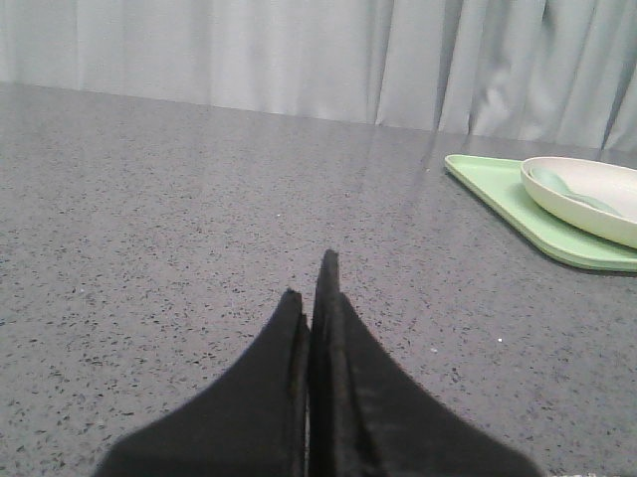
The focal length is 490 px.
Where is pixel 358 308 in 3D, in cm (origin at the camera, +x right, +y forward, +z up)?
(2.3, 28.9, -5.5)

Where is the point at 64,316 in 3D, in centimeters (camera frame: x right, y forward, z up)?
(-12.8, 24.7, -5.0)

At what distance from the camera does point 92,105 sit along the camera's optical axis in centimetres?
64.0

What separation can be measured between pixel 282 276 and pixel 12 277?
151 mm

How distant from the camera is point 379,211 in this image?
1.437 ft

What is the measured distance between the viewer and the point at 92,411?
196 mm

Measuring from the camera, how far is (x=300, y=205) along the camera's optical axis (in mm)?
425

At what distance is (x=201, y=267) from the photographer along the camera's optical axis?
0.307 m

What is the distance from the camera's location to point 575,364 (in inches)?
10.61

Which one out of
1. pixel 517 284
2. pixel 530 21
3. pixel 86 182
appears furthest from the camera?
pixel 530 21

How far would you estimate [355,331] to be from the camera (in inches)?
3.81

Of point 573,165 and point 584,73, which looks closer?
point 573,165

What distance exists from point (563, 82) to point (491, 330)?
0.666 metres

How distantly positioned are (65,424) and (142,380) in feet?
0.112

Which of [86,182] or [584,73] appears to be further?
[584,73]

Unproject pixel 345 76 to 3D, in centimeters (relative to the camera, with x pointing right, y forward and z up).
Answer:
(4.1, 75.4, 21.7)

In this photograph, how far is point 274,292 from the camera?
293mm

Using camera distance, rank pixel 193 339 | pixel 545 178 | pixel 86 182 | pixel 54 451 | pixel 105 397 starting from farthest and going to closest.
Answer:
pixel 545 178, pixel 86 182, pixel 193 339, pixel 105 397, pixel 54 451

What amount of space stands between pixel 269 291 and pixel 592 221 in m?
0.294

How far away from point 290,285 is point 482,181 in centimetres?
34.5

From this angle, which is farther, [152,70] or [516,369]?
[152,70]

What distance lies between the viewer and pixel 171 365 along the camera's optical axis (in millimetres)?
225

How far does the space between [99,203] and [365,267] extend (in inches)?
8.16
